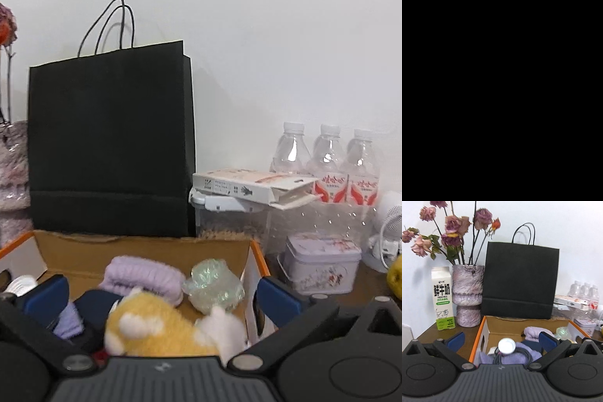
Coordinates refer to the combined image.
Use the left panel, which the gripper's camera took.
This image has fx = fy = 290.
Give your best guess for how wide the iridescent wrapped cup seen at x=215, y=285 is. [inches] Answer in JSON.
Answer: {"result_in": 2.4}
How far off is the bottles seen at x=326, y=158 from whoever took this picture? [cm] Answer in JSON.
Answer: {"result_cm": 41.2}
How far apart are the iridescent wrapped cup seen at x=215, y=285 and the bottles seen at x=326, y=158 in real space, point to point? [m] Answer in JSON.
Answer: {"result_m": 0.283}
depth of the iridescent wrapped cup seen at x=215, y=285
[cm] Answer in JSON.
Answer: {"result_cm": 31.2}
